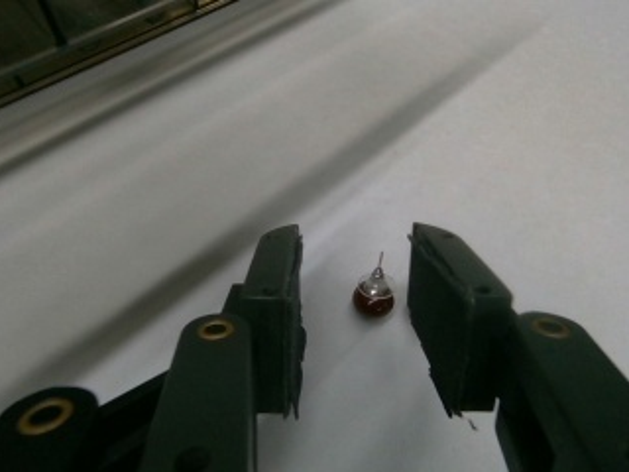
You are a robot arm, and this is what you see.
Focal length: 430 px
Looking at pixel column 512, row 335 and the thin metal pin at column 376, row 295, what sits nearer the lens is pixel column 512, row 335.
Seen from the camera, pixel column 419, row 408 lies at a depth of 11cm.
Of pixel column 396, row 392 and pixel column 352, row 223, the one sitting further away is pixel column 352, row 223.
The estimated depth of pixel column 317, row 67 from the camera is 17cm.
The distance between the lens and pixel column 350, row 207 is 14cm.
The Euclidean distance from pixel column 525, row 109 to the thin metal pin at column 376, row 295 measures 11cm.
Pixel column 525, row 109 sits 17cm from the camera.
